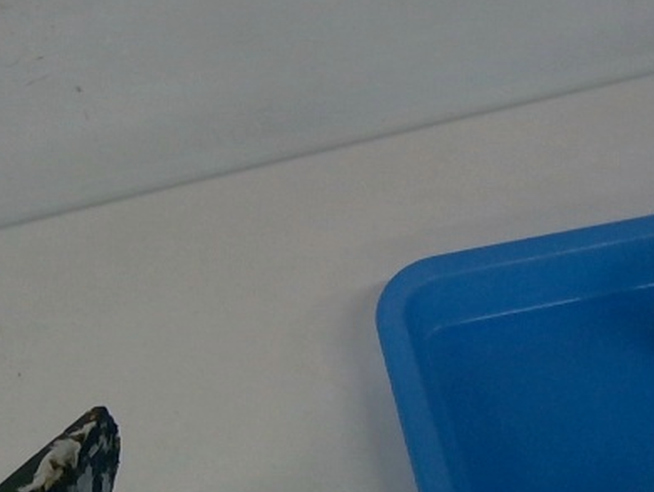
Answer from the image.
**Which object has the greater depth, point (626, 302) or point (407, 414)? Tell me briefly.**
Between point (626, 302) and point (407, 414), the more distant from the lens is point (626, 302).

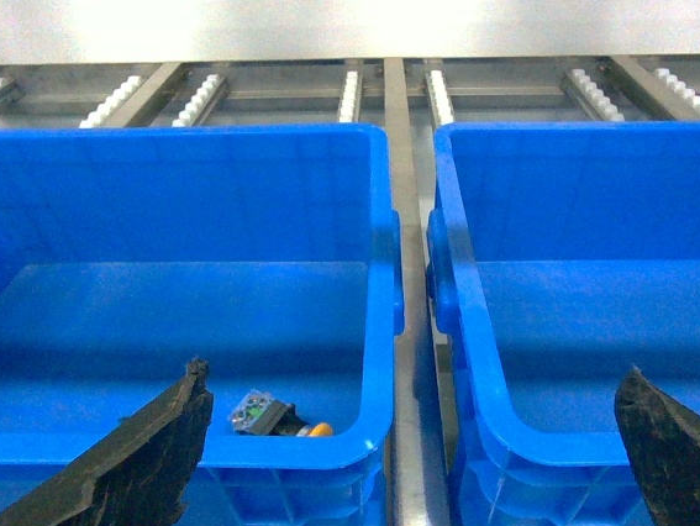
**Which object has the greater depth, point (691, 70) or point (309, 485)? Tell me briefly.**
Between point (691, 70) and point (309, 485), the more distant from the lens is point (691, 70).

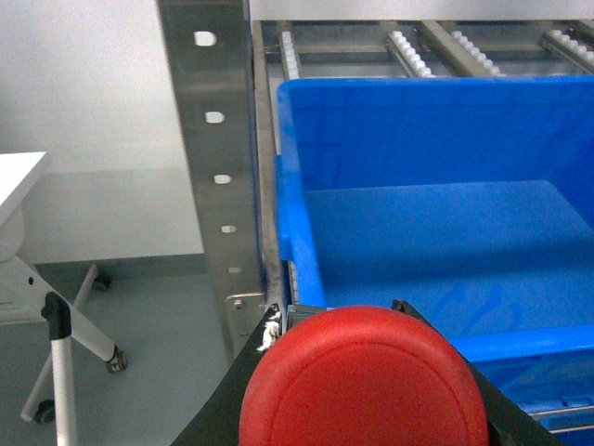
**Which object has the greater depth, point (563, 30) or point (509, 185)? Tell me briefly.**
Between point (563, 30) and point (509, 185), the more distant from the lens is point (563, 30).

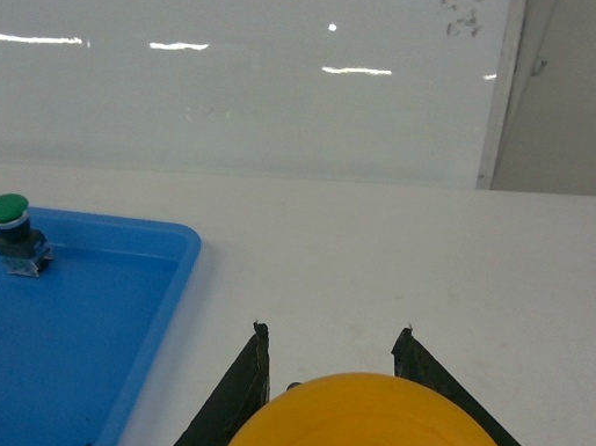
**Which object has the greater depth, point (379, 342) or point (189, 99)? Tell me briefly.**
Between point (379, 342) and point (189, 99), the more distant from the lens is point (189, 99).

